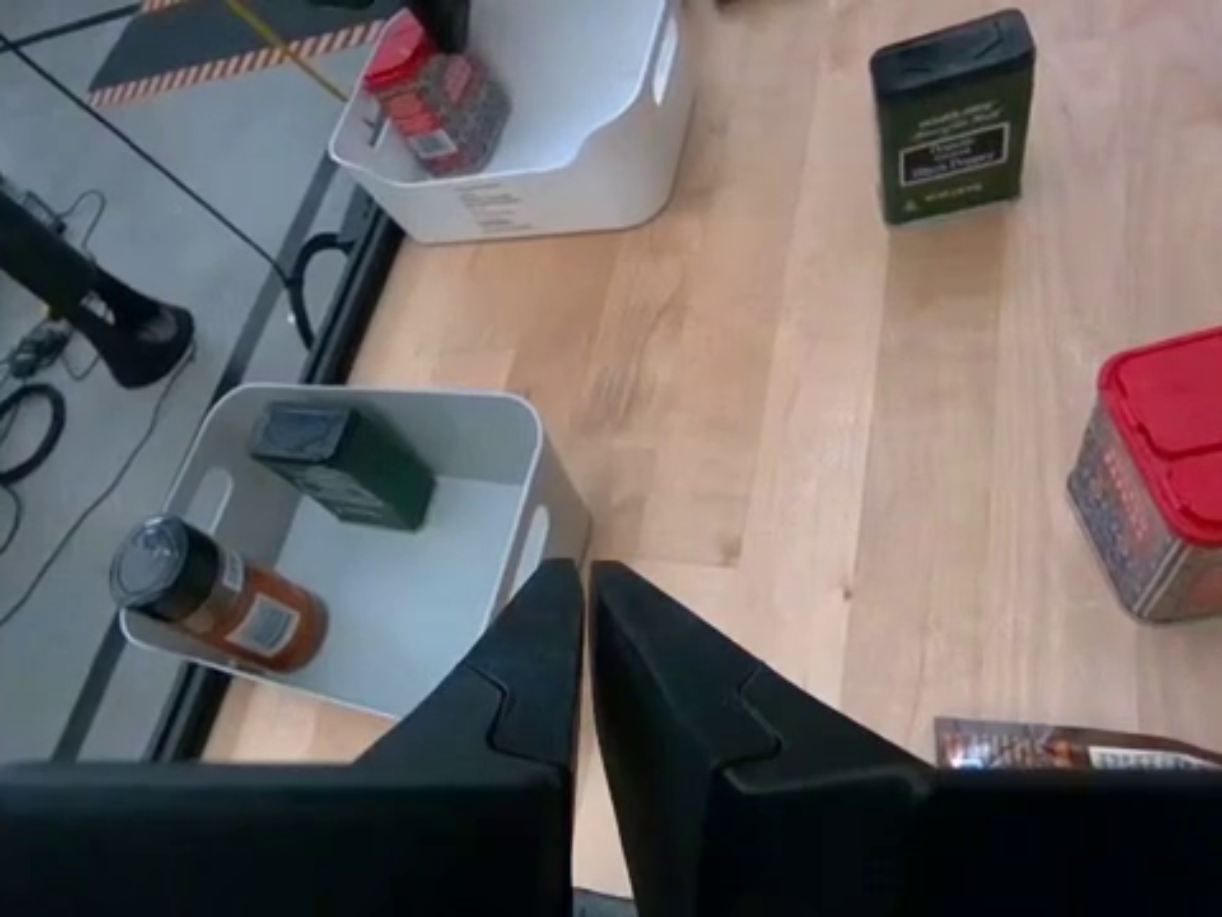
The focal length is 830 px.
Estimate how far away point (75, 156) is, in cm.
281.3
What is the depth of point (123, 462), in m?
1.928
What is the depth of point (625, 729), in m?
0.084
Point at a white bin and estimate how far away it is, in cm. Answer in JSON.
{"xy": [413, 587], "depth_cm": 41.8}
